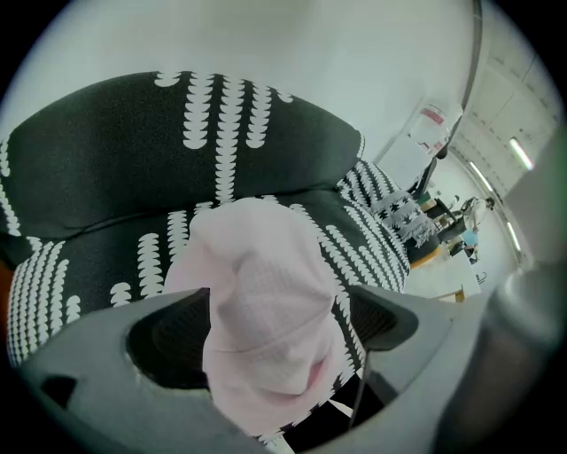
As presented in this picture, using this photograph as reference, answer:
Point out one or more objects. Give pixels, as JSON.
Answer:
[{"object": "cloth", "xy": [260, 301]}]

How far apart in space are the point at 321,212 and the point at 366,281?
10.28 inches

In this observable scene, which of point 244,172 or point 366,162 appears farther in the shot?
point 366,162

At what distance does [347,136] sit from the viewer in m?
0.460

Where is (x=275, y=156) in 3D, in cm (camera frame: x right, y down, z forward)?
(-2.1, -18.9, 34.6)

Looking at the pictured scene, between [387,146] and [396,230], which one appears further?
[387,146]

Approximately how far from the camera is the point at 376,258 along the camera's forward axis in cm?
40.7

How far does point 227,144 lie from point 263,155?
0.099 m

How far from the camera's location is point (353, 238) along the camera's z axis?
1.385 feet

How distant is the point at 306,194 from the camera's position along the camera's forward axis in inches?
19.43

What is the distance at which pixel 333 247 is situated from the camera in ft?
1.191

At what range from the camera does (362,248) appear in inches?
16.04

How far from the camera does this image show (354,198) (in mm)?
613

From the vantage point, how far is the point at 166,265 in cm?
20.0

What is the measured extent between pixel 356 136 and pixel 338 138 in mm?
145

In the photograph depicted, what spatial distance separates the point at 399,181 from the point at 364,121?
58.5 cm

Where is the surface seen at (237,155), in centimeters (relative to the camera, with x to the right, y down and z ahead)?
(-10.9, -16.4, 28.8)

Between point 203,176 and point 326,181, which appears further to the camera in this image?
point 326,181
